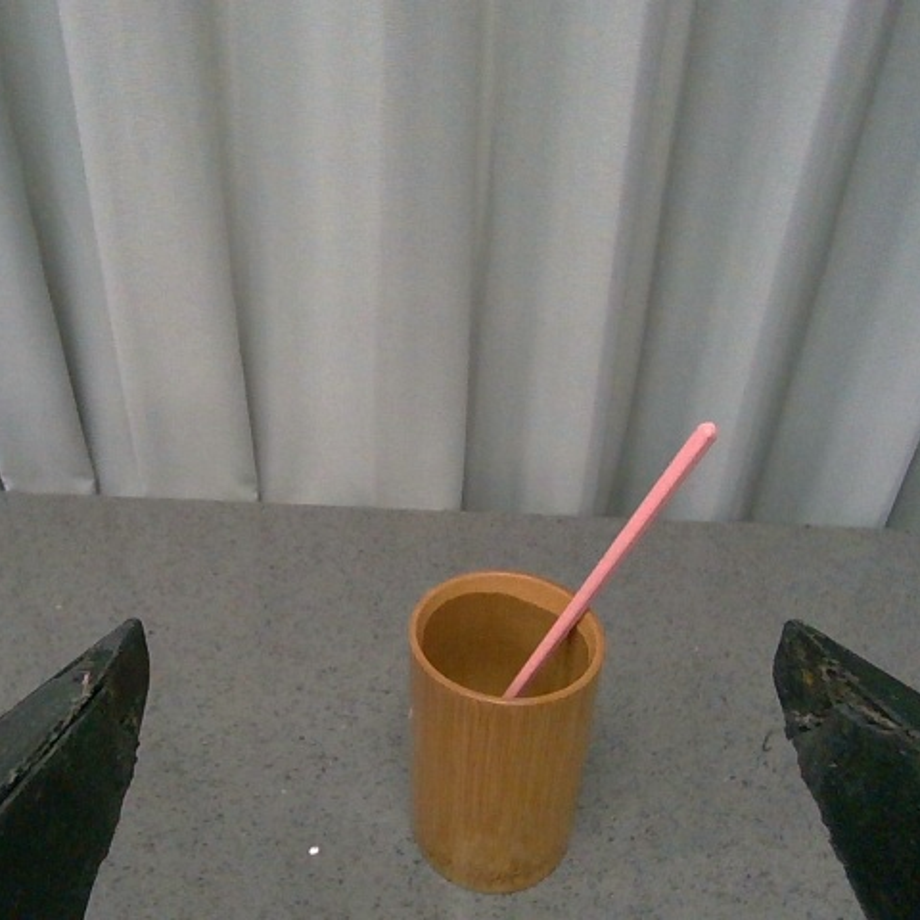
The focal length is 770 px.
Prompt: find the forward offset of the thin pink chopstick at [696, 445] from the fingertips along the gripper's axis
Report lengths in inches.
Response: 7.2

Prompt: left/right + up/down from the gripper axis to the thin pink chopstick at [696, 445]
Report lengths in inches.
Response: right 4.4, down 2.7

